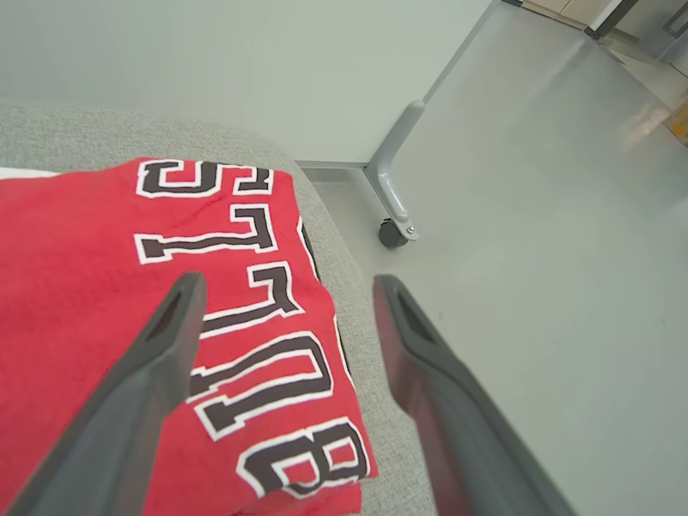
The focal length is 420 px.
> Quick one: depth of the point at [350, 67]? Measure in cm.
66 centimetres
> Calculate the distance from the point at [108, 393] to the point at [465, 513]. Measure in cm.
6 centimetres
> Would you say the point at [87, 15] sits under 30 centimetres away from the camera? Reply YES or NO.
NO
